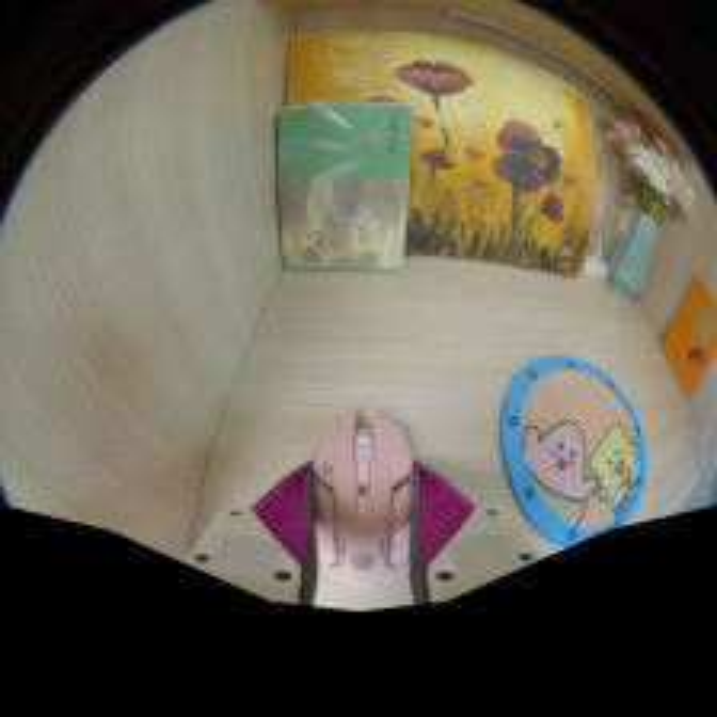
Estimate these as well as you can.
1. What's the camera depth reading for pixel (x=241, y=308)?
10.3 inches.
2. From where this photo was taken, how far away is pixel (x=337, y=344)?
11.0 inches.
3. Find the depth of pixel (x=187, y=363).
6.9 inches.
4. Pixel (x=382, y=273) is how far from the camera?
14.3 inches.
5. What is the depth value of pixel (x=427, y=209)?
13.6 inches.
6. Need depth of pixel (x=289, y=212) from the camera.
12.7 inches.
